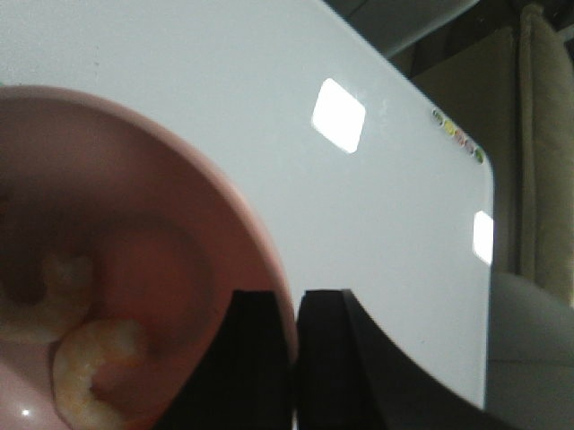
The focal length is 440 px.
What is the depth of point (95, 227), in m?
0.169
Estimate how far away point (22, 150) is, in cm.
14.4
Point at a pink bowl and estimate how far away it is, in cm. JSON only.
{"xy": [100, 184], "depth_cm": 15.7}
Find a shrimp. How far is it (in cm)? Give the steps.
Pixel: (42, 322)
Edges: (46, 255), (46, 342)
Span in the image = 342 - 255 = 87 px
True span ≈ 3.4 cm
Depth = focal length × true span / span in the image = 440 × 3.4 / 87 = 17.2 cm
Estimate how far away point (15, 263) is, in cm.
16.5
